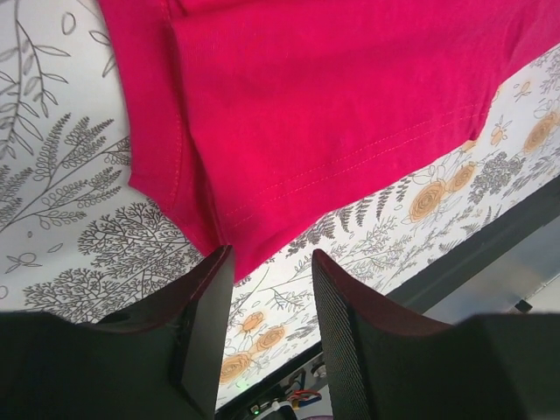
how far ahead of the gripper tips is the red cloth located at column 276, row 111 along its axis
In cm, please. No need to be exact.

5 cm

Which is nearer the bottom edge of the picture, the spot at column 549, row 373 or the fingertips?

the spot at column 549, row 373

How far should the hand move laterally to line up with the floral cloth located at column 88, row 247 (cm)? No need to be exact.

8 cm to the left

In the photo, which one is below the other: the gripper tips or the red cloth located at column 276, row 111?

the gripper tips

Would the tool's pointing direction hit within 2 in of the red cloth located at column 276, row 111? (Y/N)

Y

